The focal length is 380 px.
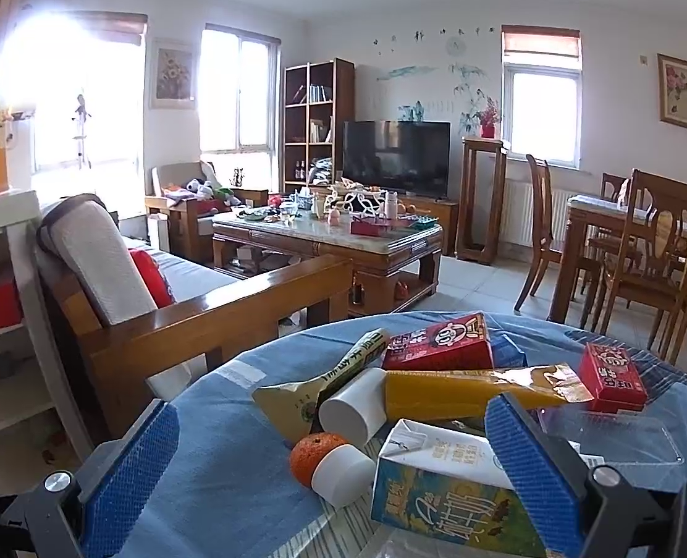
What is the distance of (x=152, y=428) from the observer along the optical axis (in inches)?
3.48

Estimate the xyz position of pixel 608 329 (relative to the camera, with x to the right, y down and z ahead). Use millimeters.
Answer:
(1786, 316, 2114)

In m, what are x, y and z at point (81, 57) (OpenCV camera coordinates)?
(-2.301, -2.004, 2.372)

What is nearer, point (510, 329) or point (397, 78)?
point (510, 329)

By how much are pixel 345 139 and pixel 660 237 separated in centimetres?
349.3

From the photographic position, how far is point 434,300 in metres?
2.533

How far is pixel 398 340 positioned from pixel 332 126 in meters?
4.333

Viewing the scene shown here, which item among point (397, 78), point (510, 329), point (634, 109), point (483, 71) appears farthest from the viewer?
point (397, 78)

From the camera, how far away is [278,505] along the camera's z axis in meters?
0.196

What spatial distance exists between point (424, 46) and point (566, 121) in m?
1.769

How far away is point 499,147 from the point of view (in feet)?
10.209

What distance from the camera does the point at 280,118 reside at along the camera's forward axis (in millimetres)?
4552

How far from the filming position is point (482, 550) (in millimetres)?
163

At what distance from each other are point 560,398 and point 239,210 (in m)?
2.793

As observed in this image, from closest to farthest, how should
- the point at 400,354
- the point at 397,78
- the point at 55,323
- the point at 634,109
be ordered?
the point at 400,354 < the point at 55,323 < the point at 634,109 < the point at 397,78

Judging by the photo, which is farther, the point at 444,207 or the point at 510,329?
the point at 444,207

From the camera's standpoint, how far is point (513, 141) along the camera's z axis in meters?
3.465

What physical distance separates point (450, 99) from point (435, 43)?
2.305 ft

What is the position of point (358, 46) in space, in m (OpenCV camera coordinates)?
(0.202, -2.889, 4.128)

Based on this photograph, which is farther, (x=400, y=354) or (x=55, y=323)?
(x=55, y=323)

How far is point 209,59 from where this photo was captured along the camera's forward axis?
11.541ft

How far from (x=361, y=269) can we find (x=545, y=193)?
1.465 metres

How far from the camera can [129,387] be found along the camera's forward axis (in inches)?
28.68
